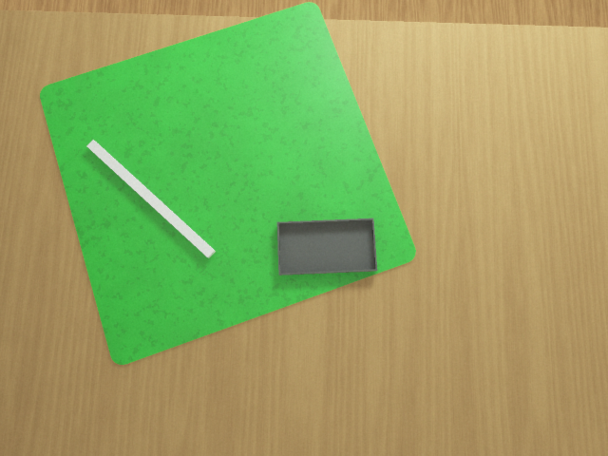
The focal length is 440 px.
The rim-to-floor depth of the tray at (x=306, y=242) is 8 mm.
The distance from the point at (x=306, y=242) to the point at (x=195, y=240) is 122 mm.
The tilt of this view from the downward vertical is 10 degrees.
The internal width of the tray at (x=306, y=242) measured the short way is 54 mm.
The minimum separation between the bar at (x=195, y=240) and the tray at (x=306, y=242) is 70 mm.
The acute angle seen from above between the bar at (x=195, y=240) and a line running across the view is 42 degrees.
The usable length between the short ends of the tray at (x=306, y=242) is 103 mm.
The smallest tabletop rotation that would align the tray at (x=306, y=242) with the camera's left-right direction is 2 degrees.
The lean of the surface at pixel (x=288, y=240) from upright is 90 degrees.
